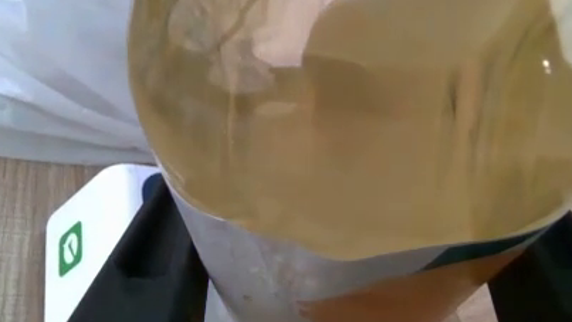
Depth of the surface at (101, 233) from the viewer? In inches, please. 6.8 in.
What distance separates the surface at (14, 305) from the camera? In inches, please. 7.0 in.
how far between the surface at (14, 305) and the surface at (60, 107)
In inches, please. 3.6 in.
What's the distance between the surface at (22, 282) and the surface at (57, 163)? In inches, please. 2.5 in.
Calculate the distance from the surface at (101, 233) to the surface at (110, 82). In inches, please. 3.3 in.
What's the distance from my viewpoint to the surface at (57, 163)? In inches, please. 9.0 in.
